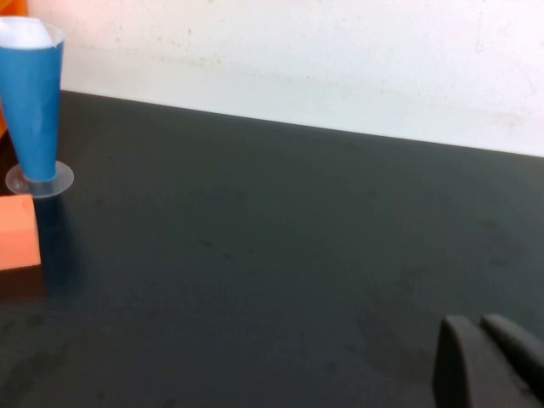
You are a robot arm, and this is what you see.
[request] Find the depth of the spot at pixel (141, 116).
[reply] About 55.4 cm.
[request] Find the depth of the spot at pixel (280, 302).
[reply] About 39.5 cm.
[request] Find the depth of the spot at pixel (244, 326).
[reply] About 37.2 cm.
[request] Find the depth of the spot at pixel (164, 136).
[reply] About 53.3 cm.
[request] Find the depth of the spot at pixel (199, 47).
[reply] About 54.2 cm.
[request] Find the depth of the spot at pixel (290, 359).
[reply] About 35.9 cm.
